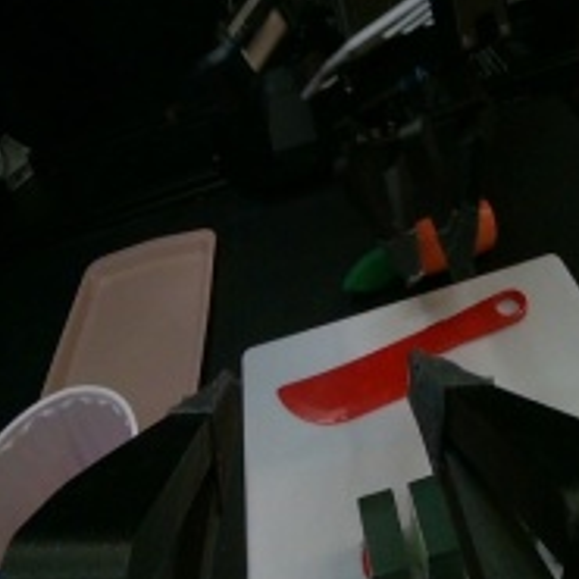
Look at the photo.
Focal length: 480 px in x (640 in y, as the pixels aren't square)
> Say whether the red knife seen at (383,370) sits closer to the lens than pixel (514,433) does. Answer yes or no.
No.
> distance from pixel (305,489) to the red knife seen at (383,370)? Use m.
0.084 m.
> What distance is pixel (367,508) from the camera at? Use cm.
24.7 cm.
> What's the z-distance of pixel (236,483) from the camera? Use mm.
315 mm.
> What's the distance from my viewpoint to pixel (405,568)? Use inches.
8.9 in.
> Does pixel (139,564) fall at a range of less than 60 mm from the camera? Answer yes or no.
No.
